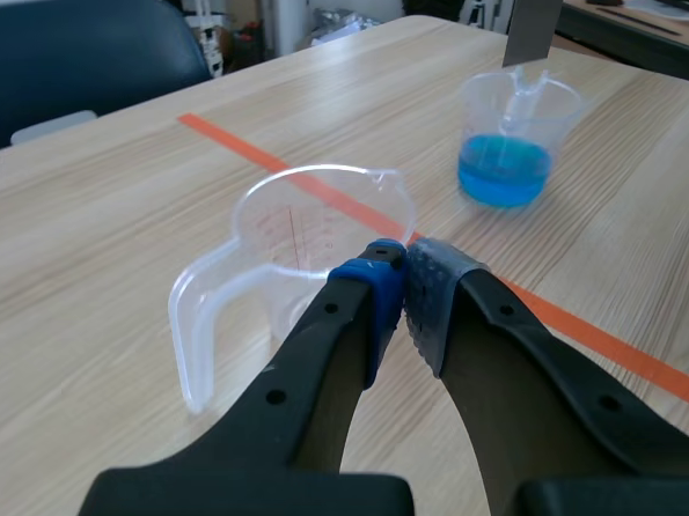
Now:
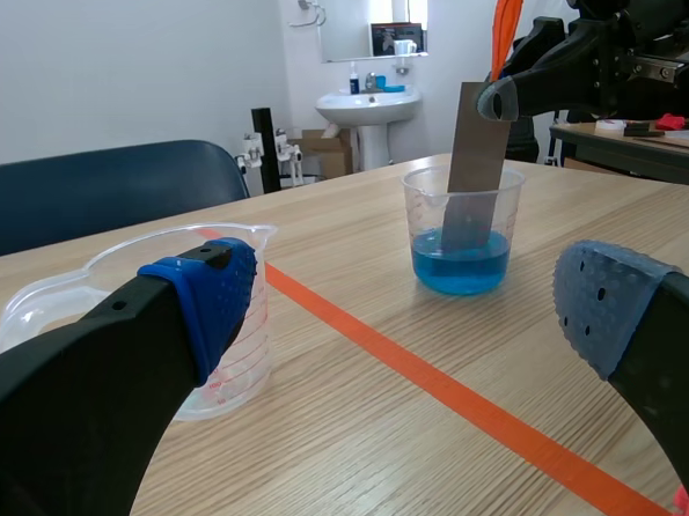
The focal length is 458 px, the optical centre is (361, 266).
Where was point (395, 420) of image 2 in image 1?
hidden
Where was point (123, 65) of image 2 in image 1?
out of view
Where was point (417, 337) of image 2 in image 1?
[488, 253]
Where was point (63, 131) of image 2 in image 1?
out of view
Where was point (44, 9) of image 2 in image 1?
out of view
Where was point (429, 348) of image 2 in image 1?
[503, 265]
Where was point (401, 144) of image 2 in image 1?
out of view
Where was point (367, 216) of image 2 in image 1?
[373, 106]
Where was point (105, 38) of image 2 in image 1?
out of view
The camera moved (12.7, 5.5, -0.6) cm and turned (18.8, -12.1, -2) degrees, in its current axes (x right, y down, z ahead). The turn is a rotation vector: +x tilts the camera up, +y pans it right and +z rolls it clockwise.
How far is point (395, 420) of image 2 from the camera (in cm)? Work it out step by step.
Match in image 1: hidden, so can't triangulate
Depth ~ 23.8 cm
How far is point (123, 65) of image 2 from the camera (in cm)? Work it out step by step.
Match in image 1: out of view, so can't triangulate
Depth ~ 207.9 cm
